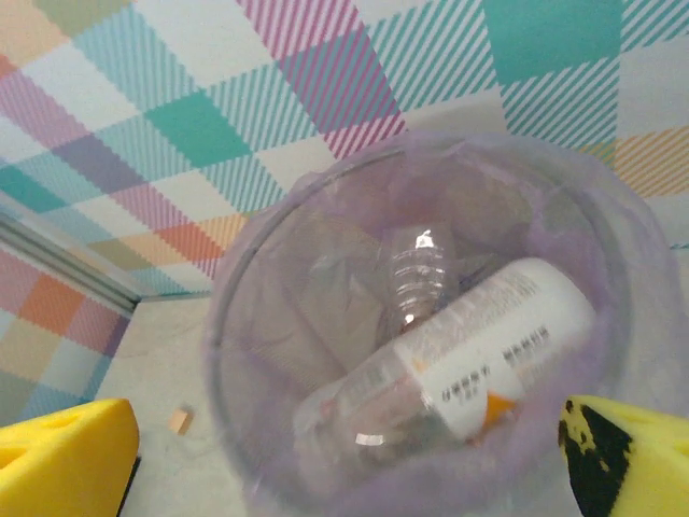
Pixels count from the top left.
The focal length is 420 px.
From the wrist camera's view, which side of the white-label bottle at (x=484, y=357) faces away from the gripper: left or right?

right

If the robot's rightward approach in the camera view was meant to end in line with the white-label bottle at (x=484, y=357), which error did it make, overshot or stopped short?

stopped short

If an object at the centre and the bin at (x=231, y=280) were listed from left to right, would the bin at (x=231, y=280) be listed before or after the centre object?

before

If I pad the canvas so the bin at (x=231, y=280) ends up centred, which side needs no padding, right or left?

right

